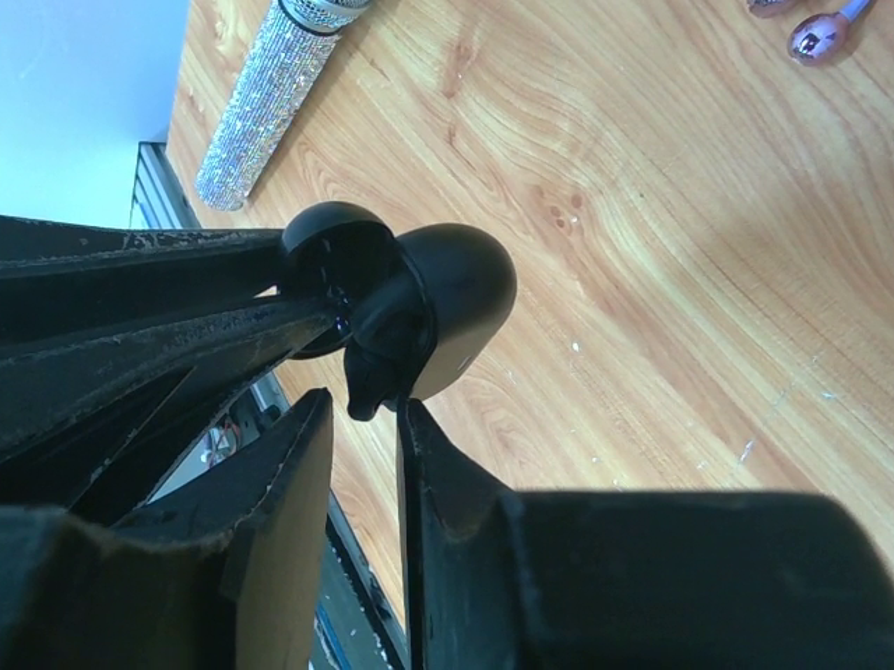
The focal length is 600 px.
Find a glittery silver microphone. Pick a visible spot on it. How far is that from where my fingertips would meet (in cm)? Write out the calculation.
Where the fingertips would meet: pixel (362, 404), depth ≈ 14.9 cm
Glittery silver microphone: pixel (295, 41), depth ≈ 32.0 cm
Forward = object depth − fingertip depth = 32.0 − 14.9 = 17.1 cm
Right of the fingertips ≈ -4.3 cm
Down from the fingertips ≈ -17.4 cm
Distance = √(forward² + right² + down²) = √(17.1² + (-4.3)² + (-17.4)²) = 24.8 cm
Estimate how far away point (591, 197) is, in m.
0.232
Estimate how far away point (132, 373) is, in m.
0.101
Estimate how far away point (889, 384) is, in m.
0.166
